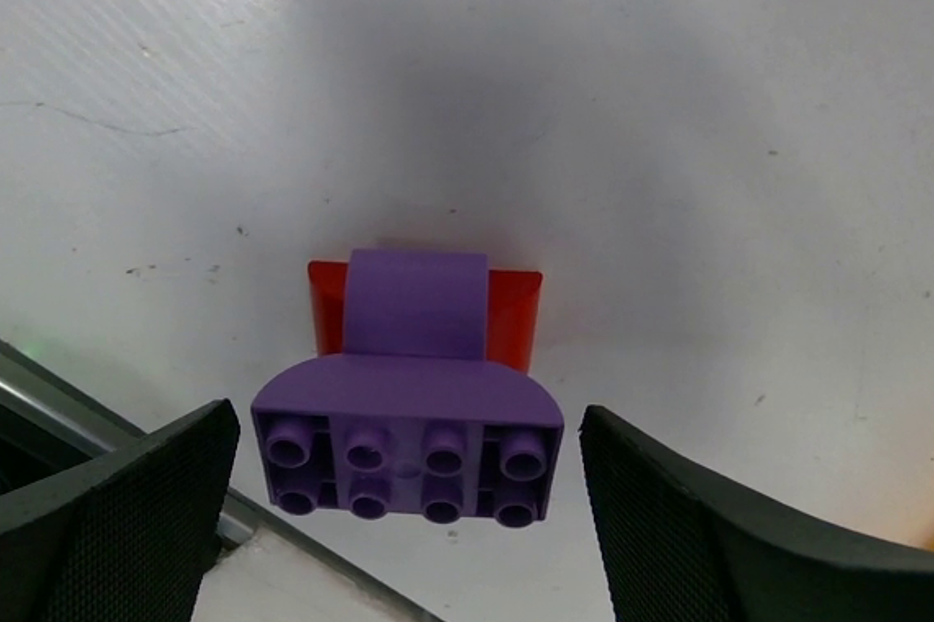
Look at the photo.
Sliding a ruler held flat across the picture from its top edge downward, which of the purple brick at 411,421 or the red brick at 517,308 does the ruler reach first?
=> the red brick
Suppose the photo is turned upside down. Does the red brick at 517,308 end up nearer the bottom than the purple brick at 411,421?
=> yes
